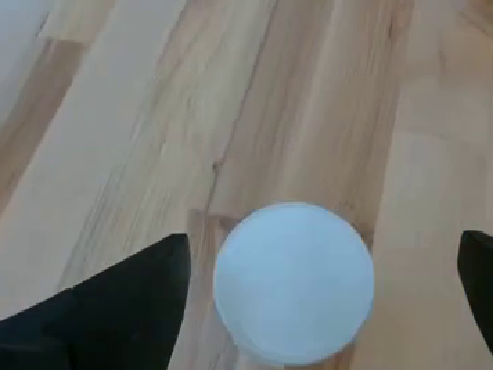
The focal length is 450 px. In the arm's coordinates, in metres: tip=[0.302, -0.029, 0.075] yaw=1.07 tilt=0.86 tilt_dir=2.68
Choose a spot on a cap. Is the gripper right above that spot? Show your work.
Cap: pixel (294, 284)
Spot straight below the gripper: (327, 275)
Gap right in the picture: about -0.009 m
Gap up in the picture: about -0.002 m
Picture right, in the arm's axes = (cos(yaw), sin(yaw)) = (cos(1.07), sin(1.07)) = (0.480, 0.877)
Picture up, in the arm's axes = (-sin(yaw), cos(yaw)) = (-0.877, 0.480)
Move = gap right * picture right + gap up * picture up = -0.009 * (0.480, 0.877) + (-0.002) * (-0.877, 0.480) = (-0.003, -0.009) m
Goal = tip + move = (0.302, -0.029) + (-0.003, -0.009) = (0.299, -0.038) m
Distance to move = sqrt((-0.003)^2 + (-0.009)^2) = 0.009 m
Lined up (within 0.02 m)? 0.009 < 0.02, so yes
